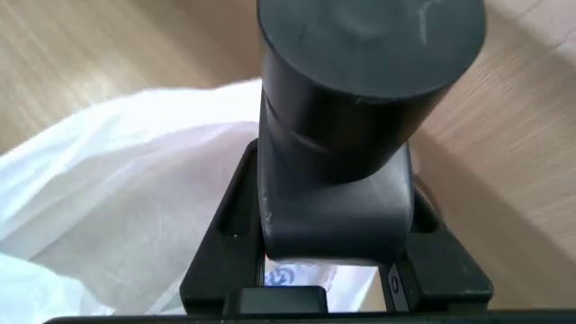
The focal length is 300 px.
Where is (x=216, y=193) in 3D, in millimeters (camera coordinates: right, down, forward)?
(-80, 38, 330)

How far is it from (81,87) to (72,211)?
0.416ft

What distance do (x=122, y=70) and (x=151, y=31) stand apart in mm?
68

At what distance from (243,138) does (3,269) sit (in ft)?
0.755

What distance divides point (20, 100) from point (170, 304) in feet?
0.790

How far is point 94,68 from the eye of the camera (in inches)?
12.24

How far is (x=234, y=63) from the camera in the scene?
0.360 metres

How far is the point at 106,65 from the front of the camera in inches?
12.46

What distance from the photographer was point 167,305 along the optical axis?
27.0 cm

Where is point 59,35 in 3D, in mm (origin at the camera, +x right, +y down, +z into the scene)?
(-250, -136, 319)

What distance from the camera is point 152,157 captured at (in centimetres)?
29.8

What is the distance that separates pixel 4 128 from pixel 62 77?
0.231 ft

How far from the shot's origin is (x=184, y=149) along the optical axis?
0.321 metres

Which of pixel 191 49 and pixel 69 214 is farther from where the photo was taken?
pixel 191 49

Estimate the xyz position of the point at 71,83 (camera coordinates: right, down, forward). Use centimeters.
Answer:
(-22.1, -7.8, 29.7)

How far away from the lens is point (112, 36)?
335 millimetres

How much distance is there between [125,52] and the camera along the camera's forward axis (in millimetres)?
329

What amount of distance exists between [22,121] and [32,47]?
9.4 cm

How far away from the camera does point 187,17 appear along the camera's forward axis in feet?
1.230
